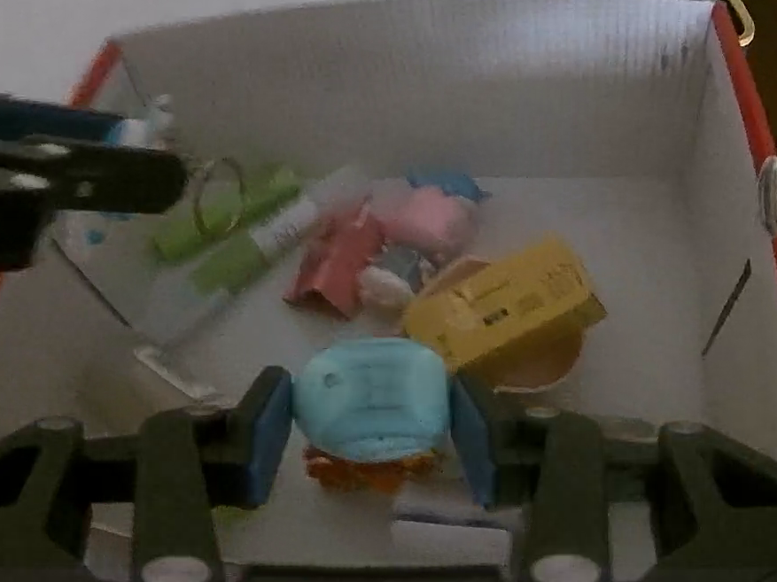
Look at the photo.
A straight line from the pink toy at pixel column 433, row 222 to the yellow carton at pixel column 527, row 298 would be 7 cm long.
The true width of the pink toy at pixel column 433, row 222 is 3 cm.
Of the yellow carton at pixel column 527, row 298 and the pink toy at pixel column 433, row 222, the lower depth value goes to the yellow carton.
